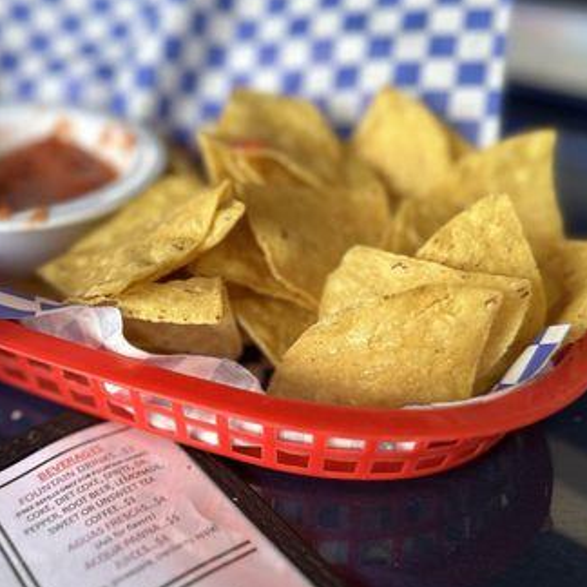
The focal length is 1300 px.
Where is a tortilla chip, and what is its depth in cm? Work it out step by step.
Location: (392, 350)
Endpoints: (272, 381), (491, 321)
Apparent size = sqrt((491 - 272)**2 + (381 - 321)**2) = 227 px
Actual size ~ 6.8 cm
Depth = focal length * actual size / apparent size = 1300 * 6.8 / 227 = 38.9 cm
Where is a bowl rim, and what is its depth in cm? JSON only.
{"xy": [20, 220], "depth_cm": 46.2}
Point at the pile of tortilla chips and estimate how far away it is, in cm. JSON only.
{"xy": [348, 252], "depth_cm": 40.7}
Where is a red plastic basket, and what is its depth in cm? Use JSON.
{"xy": [276, 415], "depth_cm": 37.9}
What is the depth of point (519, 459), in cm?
40.5
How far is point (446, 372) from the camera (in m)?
0.39
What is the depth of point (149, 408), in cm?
39.7
